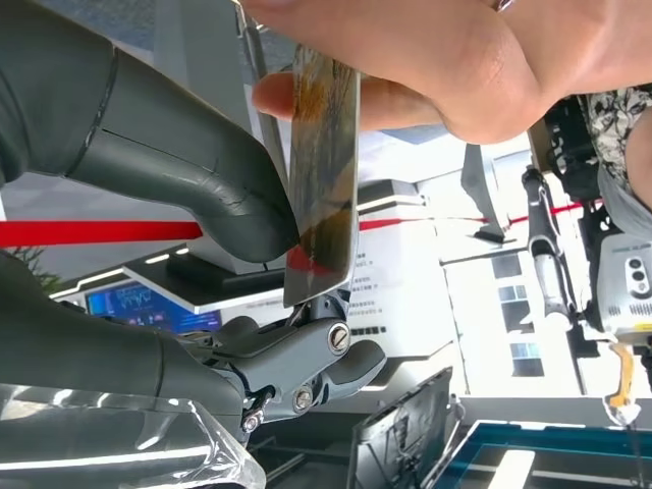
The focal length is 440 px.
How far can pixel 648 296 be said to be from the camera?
1592 millimetres

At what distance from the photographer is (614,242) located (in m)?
1.637

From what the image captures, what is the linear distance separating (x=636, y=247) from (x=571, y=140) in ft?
1.557

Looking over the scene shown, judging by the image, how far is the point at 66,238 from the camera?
2.925 ft

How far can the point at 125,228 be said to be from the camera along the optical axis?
3.289 ft

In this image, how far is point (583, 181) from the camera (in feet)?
5.538

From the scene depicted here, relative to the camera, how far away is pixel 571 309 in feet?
6.118

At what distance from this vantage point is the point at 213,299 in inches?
37.08

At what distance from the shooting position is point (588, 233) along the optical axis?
1.762 meters

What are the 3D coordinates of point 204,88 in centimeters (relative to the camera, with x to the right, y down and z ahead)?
(-35.3, -45.2, 124.8)

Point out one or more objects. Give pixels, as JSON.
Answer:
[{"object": "card", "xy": [323, 173]}]

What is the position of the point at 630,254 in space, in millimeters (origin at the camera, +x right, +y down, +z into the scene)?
(1057, 34, 1609)
